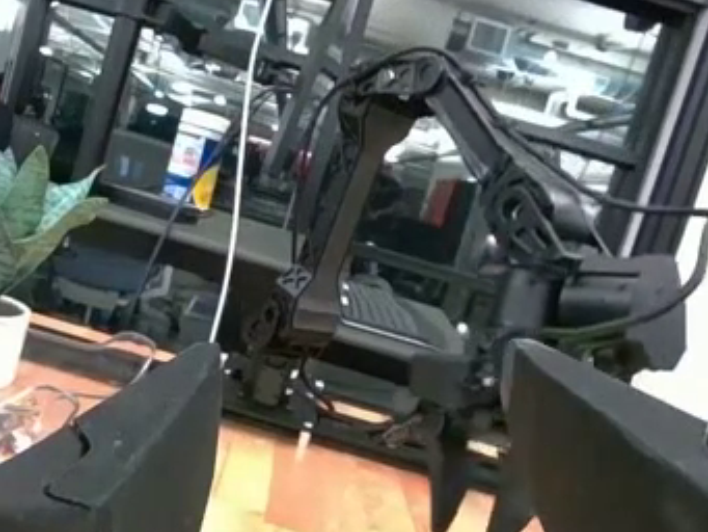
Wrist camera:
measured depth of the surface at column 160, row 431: 7.4 centimetres
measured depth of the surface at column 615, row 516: 7.6 centimetres
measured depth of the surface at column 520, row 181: 54.6 centimetres
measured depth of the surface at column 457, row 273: 362.2 centimetres
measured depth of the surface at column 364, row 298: 139.1 centimetres
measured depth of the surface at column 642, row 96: 357.5 centimetres
